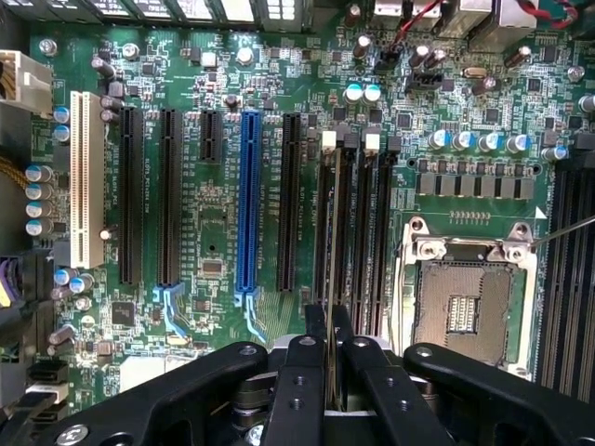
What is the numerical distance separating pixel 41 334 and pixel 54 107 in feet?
0.385

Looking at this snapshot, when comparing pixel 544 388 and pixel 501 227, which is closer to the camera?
pixel 544 388

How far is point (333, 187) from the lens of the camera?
0.619 feet

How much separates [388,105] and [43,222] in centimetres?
18.7

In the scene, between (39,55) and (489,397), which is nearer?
(489,397)

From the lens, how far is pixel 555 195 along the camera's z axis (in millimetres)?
192

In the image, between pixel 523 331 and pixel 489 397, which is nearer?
pixel 489 397

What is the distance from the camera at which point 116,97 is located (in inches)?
7.32

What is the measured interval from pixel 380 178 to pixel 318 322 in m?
0.085

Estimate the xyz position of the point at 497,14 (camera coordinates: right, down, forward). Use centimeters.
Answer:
(8.8, -9.4, 15.9)

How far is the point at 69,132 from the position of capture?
0.181 meters

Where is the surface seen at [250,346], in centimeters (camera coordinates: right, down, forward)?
(-1.4, 3.7, 11.3)

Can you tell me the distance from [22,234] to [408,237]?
0.202 m

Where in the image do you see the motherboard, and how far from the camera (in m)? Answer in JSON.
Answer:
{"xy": [214, 223], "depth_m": 0.193}

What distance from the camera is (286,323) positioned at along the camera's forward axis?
19.7 cm

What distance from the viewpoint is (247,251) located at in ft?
0.615

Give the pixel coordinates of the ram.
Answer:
(327, 366)

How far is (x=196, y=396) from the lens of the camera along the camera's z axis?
9.1 cm

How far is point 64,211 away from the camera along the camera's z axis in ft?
0.627
